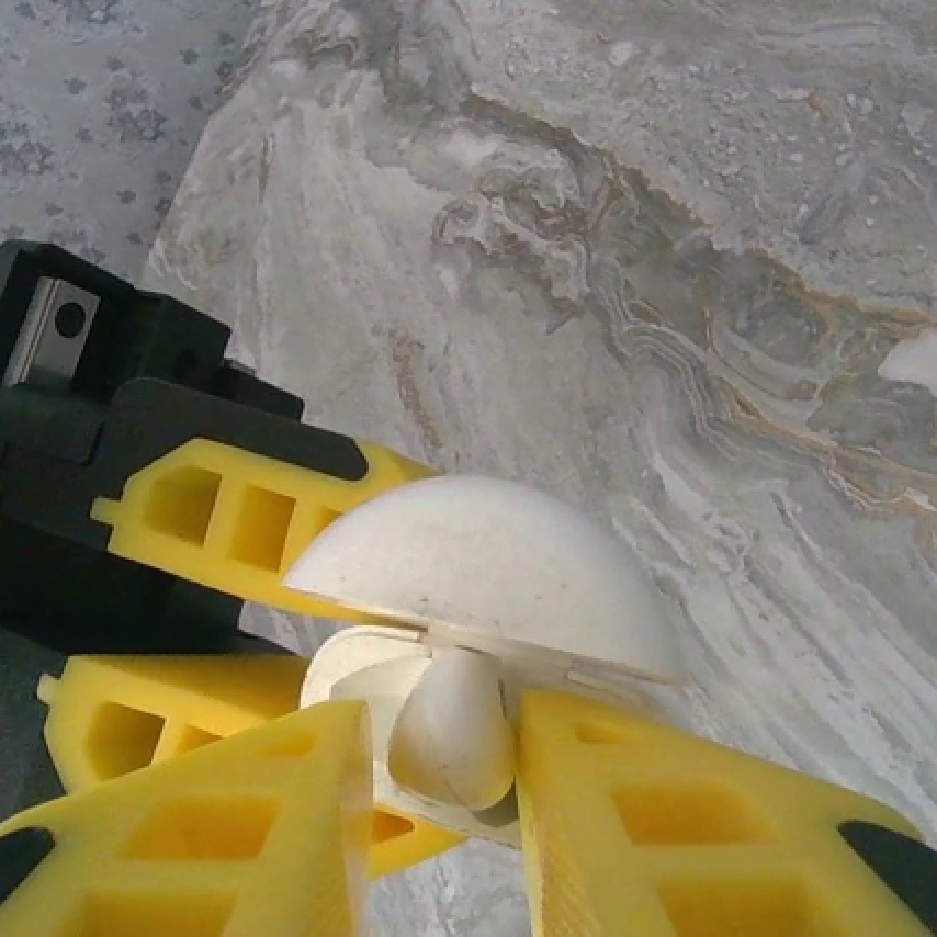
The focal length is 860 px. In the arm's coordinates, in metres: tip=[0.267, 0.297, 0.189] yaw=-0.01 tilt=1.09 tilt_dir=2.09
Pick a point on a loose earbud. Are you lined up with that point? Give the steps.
Loose earbud: at (450, 736)
Where the gripper would land if lowered straight down: (444, 735)
Gap right in the image ≈ 0.005 m
Gap up in the image ≈ 0.000 m
Image right, in the arm's axes = (cos(yaw), sin(yaw)) = (cos(-0.01), sin(-0.01)) = (1.000, -0.010)
Image up, in the arm's axes = (-sin(yaw), cos(yaw)) = (0.010, 1.000)
Move = gap right · image right + gap up · image up = 0.005 · (1.000, -0.010) + 0.000 · (0.010, 1.000) = (0.005, 0.000) m
Goal = tip + move = (0.267, 0.297) + (0.005, 0.000) = (0.272, 0.297) m
Length of the move = √(0.005² + 0.000²) = 0.005 m
Lined up (within 0.02 m)? 0.005 < 0.02, so yes
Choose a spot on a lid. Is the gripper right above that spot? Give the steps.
Lid: at (488, 562)
Where the gripper would land if lowered straight down: (444, 735)
Gap right in the image ≈ 0.010 m
Gap up in the image ≈ 0.017 m
Image right, in the arm's axes = (cos(yaw), sin(yaw)) = (cos(-0.01), sin(-0.01)) = (1.000, -0.010)
Image up, in the arm's axes = (-sin(yaw), cos(yaw)) = (0.010, 1.000)
Move = gap right · image right + gap up · image up = 0.010 · (1.000, -0.010) + 0.017 · (0.010, 1.000) = (0.010, 0.017) m
Goal = tip + move = (0.267, 0.297) + (0.010, 0.017) = (0.277, 0.314) m
Length of the move = √(0.010² + 0.017²) = 0.01972 m
Lined up (within 0.02 m)? 0.01972 < 0.02, so yes
